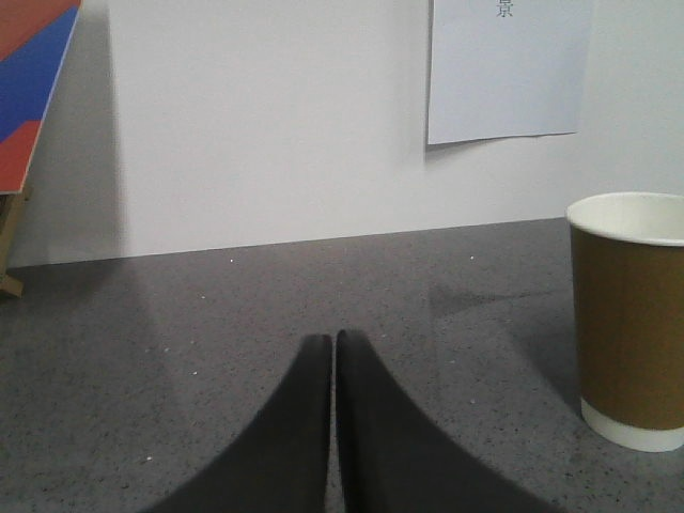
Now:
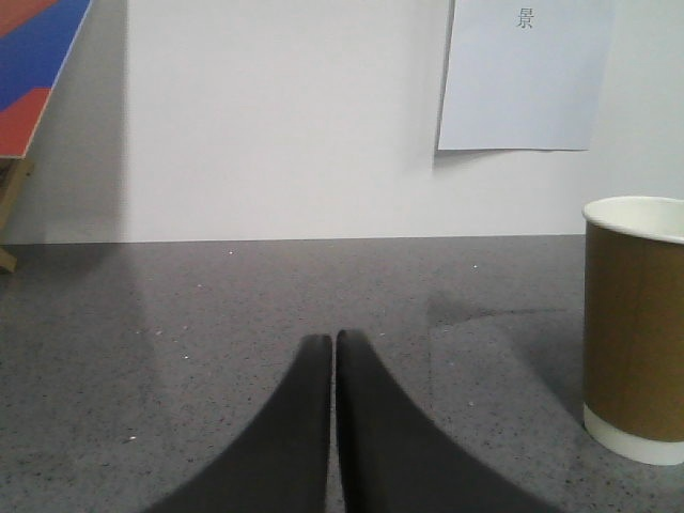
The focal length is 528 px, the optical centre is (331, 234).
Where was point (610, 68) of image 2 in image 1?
[595, 51]
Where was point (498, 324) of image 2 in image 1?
[496, 317]
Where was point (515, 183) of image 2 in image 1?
[507, 171]
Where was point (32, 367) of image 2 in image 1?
[47, 393]
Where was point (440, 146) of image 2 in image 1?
[430, 141]
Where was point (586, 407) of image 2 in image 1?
[583, 400]
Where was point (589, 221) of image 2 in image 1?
[572, 225]
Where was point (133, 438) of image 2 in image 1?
[149, 459]
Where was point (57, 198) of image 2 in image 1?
[57, 218]
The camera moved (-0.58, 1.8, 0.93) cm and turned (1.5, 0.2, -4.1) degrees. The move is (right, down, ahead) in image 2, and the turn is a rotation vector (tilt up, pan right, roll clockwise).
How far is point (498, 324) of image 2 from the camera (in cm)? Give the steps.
Same point in image 1: (496, 317)
Lens distortion: small
Corrected for the turn = (496, 317) rotated by (-1.5, -0.2, 4.1) degrees = (488, 343)
Disparity in y = 343 - 324 = 19 px
Pixels from centre = 343 - 234 = 109 px
Depth = (focal length * move down - pixels from centre * move ahead) / disparity = (528 * 1.8 - 109 * 0.93) / 19 = (950.4 - 101.37) / 19 = 849.03 / 19 = 44.7 cm
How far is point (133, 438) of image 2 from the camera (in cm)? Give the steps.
Same point in image 1: (149, 459)
Lens distortion: small
Corrected for the turn = (149, 459) rotated by (-1.5, -0.2, 4.1) degrees = (129, 462)
Disparity in y = 462 - 438 = 24 px
Pixels from centre = 462 - 234 = 228 px
Depth = (focal length * move down - pixels from centre * move ahead) / disparity = (528 * 1.8 - 228 * 0.93) / 24 = (950.4 - 212.04) / 24 = 738.36 / 24 = 30.8 cm
